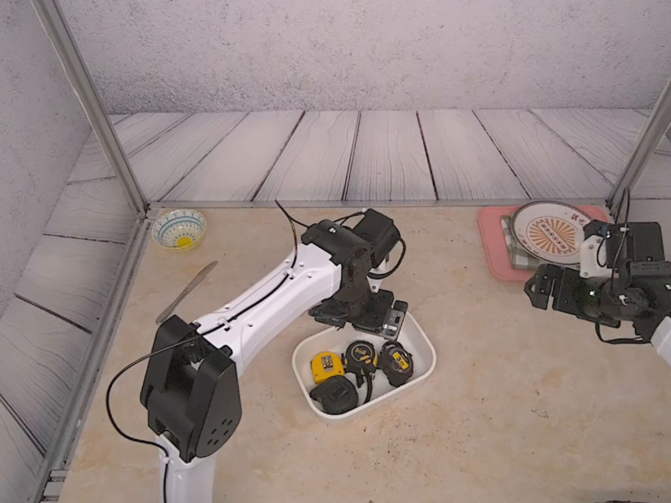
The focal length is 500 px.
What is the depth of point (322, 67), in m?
1.009
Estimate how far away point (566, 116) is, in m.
1.097
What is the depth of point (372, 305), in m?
0.760
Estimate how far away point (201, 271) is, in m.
1.121
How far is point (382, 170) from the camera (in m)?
1.206
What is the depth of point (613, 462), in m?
0.843
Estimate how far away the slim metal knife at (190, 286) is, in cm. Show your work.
True size ≈ 15.2 cm
Endpoints: (166, 310), (215, 261)
Size in pixels = √((215 - 166)² + (310 - 261)²) = 69 px
Depth = focal length × true size / size in pixels = 500 × 15.2 / 69 = 110.1 cm
